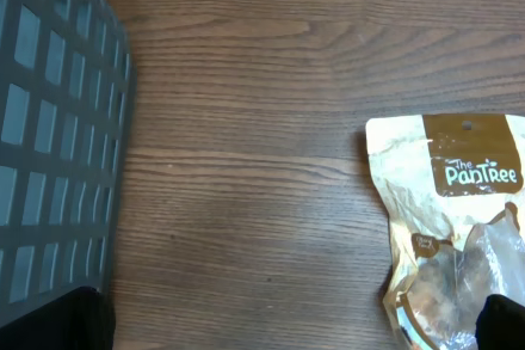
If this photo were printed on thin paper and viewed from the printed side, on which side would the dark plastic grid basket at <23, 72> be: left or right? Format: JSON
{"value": "left"}
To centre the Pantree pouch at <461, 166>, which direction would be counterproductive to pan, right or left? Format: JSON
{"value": "left"}
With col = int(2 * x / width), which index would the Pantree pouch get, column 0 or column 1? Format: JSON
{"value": "column 1"}
